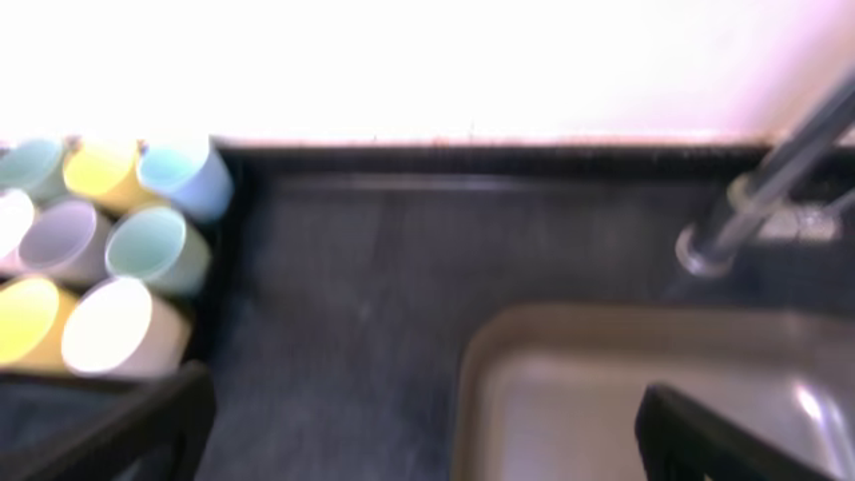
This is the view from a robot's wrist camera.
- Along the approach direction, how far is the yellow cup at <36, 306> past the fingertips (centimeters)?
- 23.4 cm from the fingertips.
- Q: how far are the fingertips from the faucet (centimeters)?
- My estimate: 36.1 cm.
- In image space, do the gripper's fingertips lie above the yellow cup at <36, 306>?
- No.
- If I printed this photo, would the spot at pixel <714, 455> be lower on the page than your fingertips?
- Yes.
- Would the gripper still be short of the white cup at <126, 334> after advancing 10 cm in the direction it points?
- Yes
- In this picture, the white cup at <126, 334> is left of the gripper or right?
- I'm going with left.
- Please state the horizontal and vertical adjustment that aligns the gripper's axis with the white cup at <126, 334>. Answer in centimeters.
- Aligning the claw with the white cup at <126, 334> in the gripper's frame takes 24.7 cm to the left and 15.5 cm down.
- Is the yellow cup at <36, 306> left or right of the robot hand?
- Going by the photo, left.
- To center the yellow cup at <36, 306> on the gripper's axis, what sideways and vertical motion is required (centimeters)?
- You'd move 34.6 cm to the left and 15.2 cm down.
